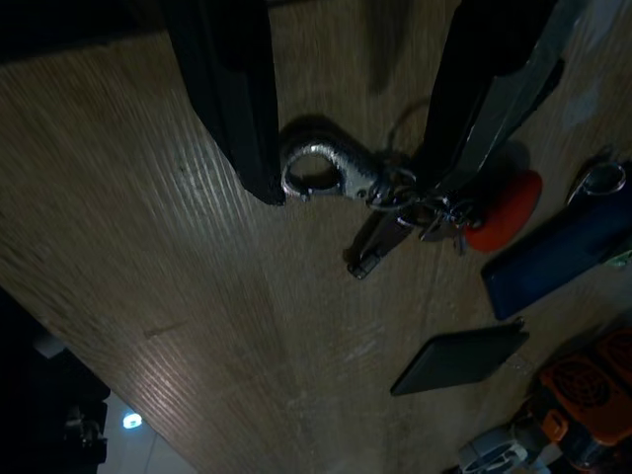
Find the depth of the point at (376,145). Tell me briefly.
About 5.5 inches.
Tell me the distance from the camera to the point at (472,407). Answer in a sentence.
The camera is 16.1 inches from the point at (472,407).
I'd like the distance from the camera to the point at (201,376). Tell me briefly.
Roughly 7.5 inches.
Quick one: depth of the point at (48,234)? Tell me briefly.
About 4.6 inches from the camera.
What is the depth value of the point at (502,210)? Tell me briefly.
Roughly 6.5 inches.
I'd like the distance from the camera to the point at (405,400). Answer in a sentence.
The point at (405,400) sits about 12.7 inches away.
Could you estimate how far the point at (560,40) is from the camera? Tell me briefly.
Approximately 2.5 inches.
